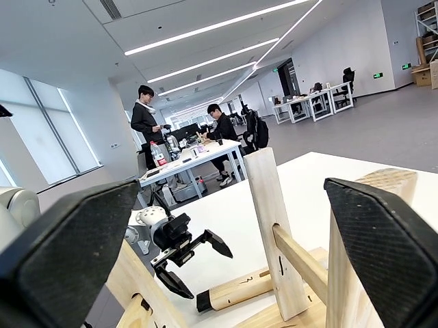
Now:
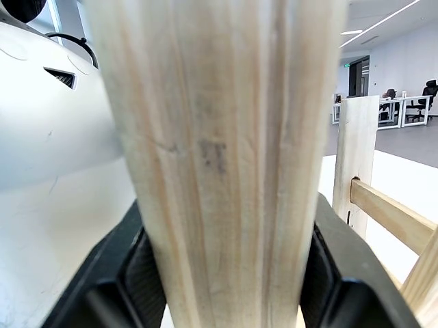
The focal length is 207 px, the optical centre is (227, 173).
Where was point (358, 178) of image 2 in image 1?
[277, 224]
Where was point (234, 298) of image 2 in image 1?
out of view
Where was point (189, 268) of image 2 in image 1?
out of view
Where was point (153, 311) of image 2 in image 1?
out of view
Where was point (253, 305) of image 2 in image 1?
out of view
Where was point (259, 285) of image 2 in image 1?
out of view
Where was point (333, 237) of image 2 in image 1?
out of view
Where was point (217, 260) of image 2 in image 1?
out of view
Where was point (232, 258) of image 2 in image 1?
out of view
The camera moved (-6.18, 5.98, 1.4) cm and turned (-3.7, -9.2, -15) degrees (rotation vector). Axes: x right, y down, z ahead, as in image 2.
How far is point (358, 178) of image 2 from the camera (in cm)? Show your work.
In image 1: (277, 224)
Lens distortion: small
Without the rotation = (277, 224) rotated by (3.7, 9.2, 15) degrees = (298, 228)
Disparity in x = 298 - 358 = -60 px
Pixels from centre = 298 - 227 = 71 px
Depth = (focal length × move right - pixels from centre × move ahead) / disparity = (207 × (-6.18) - 71 × 1.4) / (-60) = (-1279.26 - 99.4) / (-60) = -1378.66 / (-60) = 23.0 cm
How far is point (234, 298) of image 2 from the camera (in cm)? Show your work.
In image 1: out of view, so can't triangulate
Depth by eye ≈ 6.6 cm
